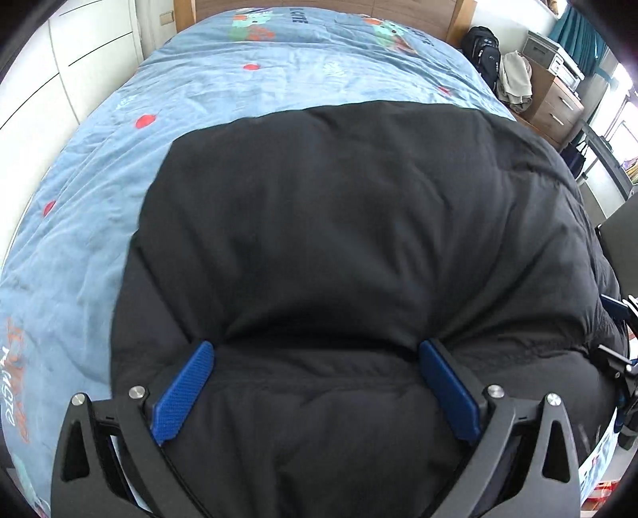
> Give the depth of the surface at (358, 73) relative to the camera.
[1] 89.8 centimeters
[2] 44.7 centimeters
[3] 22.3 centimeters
[2]
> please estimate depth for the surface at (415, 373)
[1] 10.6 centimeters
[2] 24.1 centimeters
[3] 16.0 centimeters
[1]
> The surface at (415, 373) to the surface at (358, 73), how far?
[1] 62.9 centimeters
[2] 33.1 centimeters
[1]
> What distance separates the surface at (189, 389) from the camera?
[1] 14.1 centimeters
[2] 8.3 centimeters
[2]
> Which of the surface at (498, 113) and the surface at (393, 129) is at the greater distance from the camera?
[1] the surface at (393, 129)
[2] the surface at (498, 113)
[2]
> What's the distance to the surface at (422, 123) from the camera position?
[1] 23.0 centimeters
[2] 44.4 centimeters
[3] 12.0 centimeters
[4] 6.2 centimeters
[3]
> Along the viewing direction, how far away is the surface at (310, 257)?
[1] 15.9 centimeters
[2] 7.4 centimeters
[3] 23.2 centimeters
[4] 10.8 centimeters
[4]
